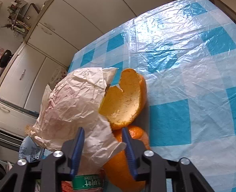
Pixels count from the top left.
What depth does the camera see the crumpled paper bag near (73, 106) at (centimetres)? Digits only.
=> 12.9
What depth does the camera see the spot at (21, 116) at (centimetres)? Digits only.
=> 90.3
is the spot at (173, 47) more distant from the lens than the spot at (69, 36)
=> no
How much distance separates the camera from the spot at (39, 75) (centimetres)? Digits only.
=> 118.8
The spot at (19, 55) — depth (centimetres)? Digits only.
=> 99.1
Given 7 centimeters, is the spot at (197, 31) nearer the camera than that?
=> no
